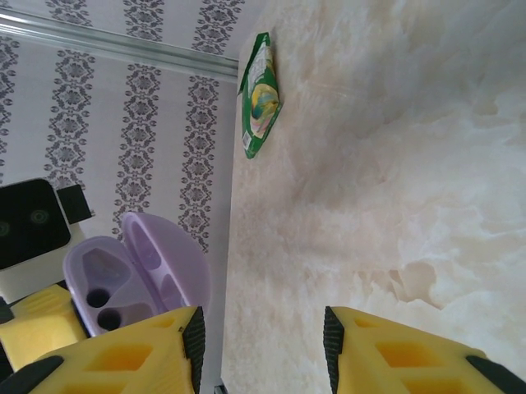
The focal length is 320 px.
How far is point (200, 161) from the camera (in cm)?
74.1
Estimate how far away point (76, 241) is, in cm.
18.9
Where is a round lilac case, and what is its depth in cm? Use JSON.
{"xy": [121, 285], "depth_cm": 10.8}
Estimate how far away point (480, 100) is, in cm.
17.1
